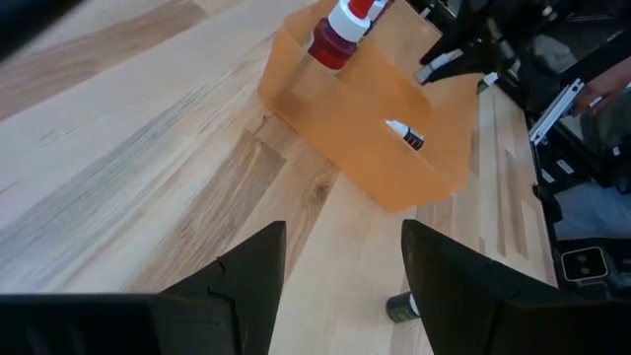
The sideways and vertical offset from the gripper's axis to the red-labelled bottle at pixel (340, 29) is 5 mm to the right and 78 mm up.
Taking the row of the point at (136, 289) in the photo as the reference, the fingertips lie above it.
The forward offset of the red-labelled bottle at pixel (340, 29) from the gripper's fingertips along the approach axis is 140 mm.
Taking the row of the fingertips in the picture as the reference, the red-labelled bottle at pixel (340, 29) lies above it.
